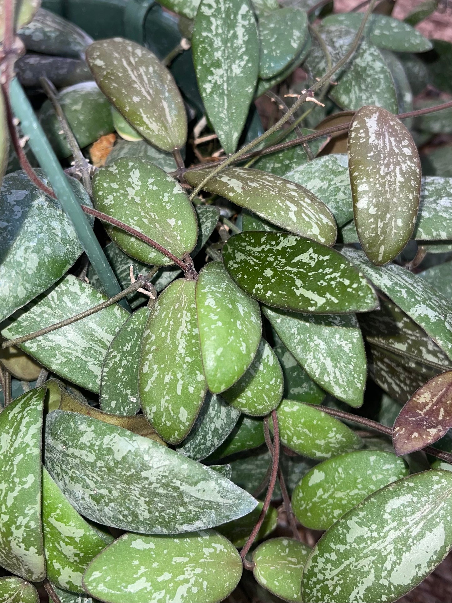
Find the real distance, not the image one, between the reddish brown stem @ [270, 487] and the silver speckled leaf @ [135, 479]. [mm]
80 millimetres
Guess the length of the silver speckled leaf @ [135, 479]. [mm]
86 millimetres
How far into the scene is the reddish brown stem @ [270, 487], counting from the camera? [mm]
329 millimetres
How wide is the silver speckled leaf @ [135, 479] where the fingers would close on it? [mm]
39 millimetres
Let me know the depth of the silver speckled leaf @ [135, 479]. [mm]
276 millimetres
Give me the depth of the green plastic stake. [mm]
271 millimetres
